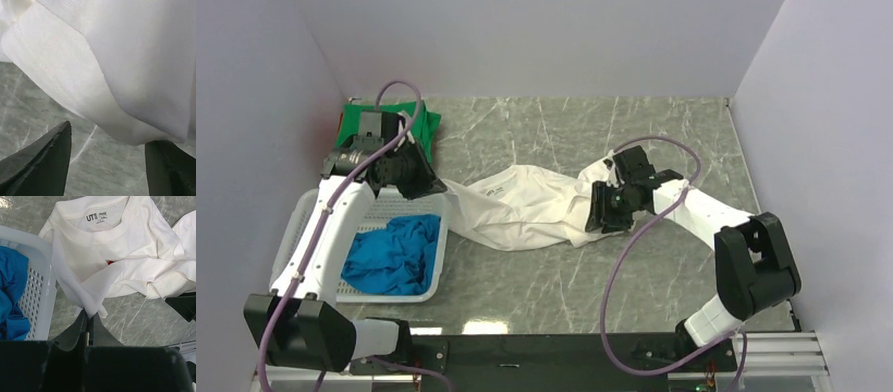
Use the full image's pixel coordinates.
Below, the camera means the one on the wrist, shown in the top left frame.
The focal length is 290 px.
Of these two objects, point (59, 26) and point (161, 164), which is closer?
point (161, 164)

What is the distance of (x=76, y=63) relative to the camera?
4.65 inches

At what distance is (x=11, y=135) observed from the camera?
0.297m

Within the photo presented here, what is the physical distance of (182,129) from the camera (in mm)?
111

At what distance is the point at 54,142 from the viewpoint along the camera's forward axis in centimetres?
11.5

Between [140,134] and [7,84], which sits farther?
[7,84]

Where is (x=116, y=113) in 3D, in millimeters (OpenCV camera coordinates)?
(8, 6, 119)

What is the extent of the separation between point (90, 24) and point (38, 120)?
18.0 cm

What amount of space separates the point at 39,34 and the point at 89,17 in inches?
1.54

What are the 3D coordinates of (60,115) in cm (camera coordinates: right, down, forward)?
(-3.1, 1.5, 24.3)

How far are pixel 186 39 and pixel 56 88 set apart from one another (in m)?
0.063

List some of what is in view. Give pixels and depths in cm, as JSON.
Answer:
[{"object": "white t-shirt", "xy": [133, 30], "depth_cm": 9.2}]

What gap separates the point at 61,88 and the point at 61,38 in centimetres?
2.2

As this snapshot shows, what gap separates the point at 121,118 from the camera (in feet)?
0.395

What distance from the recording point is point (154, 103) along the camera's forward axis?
0.104 m

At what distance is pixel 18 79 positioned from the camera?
246 mm

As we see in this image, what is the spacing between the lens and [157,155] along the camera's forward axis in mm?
102

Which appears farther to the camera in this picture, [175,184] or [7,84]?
[7,84]
